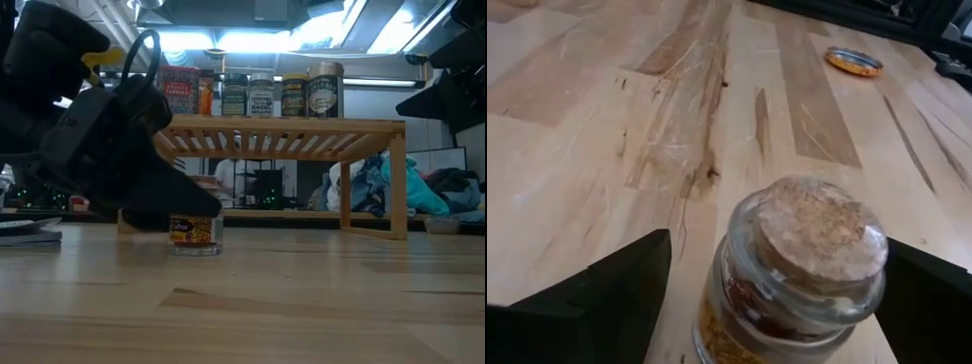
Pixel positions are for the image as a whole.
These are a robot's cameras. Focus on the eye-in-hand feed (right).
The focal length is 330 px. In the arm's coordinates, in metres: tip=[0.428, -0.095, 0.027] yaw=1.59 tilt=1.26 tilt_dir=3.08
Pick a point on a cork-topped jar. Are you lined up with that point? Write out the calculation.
Cork-topped jar: at (804, 268)
Going straight down, the gripper lands at: (736, 284)
Gap right in the image: about -0.001 m
Gap up in the image: about -0.031 m (measured in the arm's xy plane; from this camera angle, the point appears above the landing spot)
Image right, in the arm's axes = (cos(yaw), sin(yaw)) = (cos(1.59), sin(1.59)) = (-0.019, 1.000)
Image up, in the arm's axes = (-sin(yaw), cos(yaw)) = (-1.000, -0.019)
Move = gap right * image right + gap up * image up = -0.001 * (-0.019, 1.000) + (-0.031) * (-1.000, -0.019) = (0.031, 0.000) m
Target = tip + move = (0.428, -0.095) + (0.031, 0.000) = (0.459, -0.095) m
Length of the move = sqrt(0.031^2 + 0.000^2) = 0.031 m
Lined up (within 0.02 m)? 0.031 >= 0.02, so no
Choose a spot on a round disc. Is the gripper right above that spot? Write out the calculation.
Round disc: at (851, 62)
Going straight down, the gripper lands at: (736, 284)
Gap right in the image: about 0.118 m
Gap up in the image: about 0.263 m
Image right, in the arm's axes = (cos(yaw), sin(yaw)) = (cos(1.59), sin(1.59)) = (-0.019, 1.000)
Image up, in the arm's axes = (-sin(yaw), cos(yaw)) = (-1.000, -0.019)
Move = gap right * image right + gap up * image up = 0.118 * (-0.019, 1.000) + 0.263 * (-1.000, -0.019) = (-0.265, 0.113) m
Target = tip + move = (0.428, -0.095) + (-0.265, 0.113) = (0.163, 0.018) m
Length of the move = sqrt((-0.265)^2 + 0.113^2) = 0.288 m
Lined up (within 0.02 m)? 0.288 >= 0.02, so no
